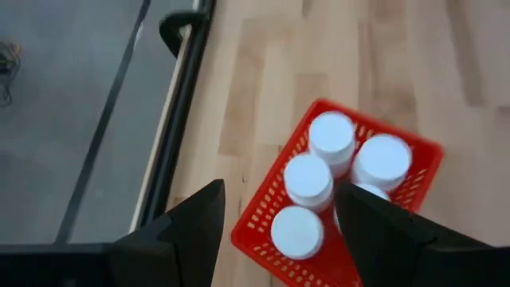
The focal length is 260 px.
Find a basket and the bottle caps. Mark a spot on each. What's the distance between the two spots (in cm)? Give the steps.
Basket: pixel (263, 209), depth ≈ 22.7 cm
Bottle caps: pixel (307, 177), depth ≈ 20.0 cm
Gap in the image plane ≈ 4.6 cm
Depth gap = 22.7 − 20.0 = 2.7 cm
Total distance = √(gap in the image plane² + depth gap²) = √(4.6² + 2.7²) = 5.3 cm
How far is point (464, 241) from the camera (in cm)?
5.8
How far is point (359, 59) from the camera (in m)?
0.313
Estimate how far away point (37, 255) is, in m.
0.035
